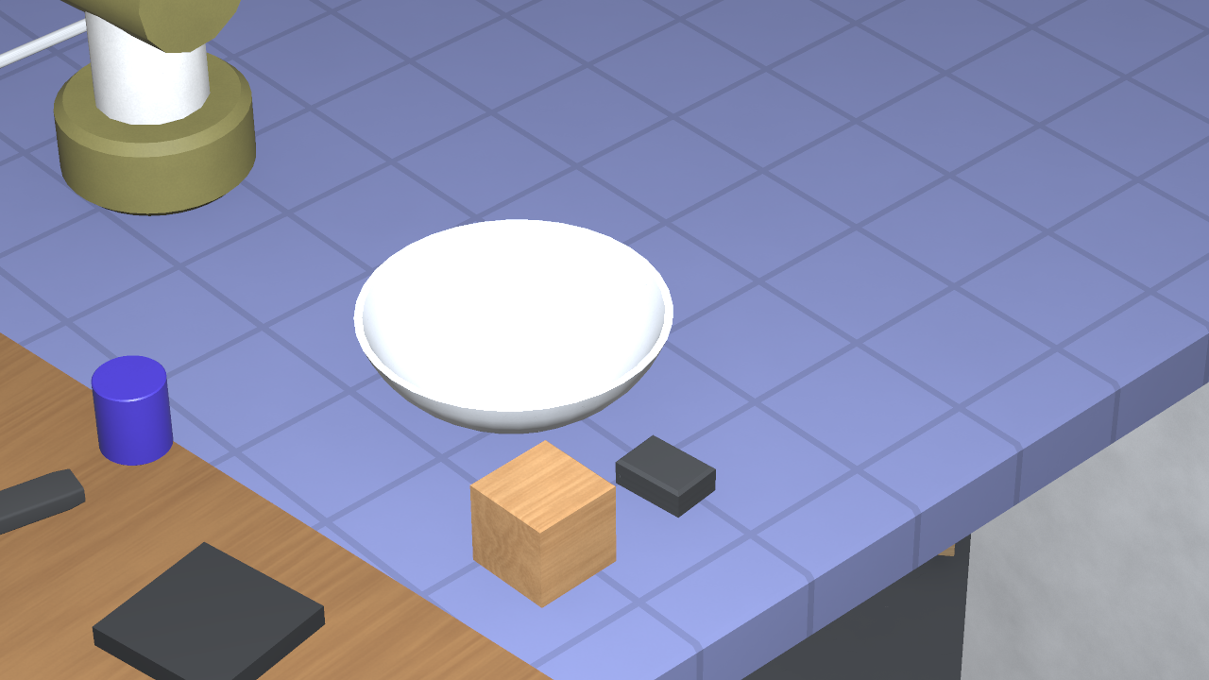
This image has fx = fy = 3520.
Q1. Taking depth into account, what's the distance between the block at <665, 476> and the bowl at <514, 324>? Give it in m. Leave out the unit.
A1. 0.1

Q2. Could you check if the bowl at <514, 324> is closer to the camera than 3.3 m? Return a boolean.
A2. True

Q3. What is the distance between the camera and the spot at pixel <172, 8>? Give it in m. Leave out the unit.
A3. 1.3

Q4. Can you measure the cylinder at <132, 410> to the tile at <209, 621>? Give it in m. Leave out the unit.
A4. 0.1

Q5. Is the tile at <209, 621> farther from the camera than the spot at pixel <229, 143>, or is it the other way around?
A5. spot at pixel <229, 143>

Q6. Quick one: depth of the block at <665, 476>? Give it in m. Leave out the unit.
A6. 1.2

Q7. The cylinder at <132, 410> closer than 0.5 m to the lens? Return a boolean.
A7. False

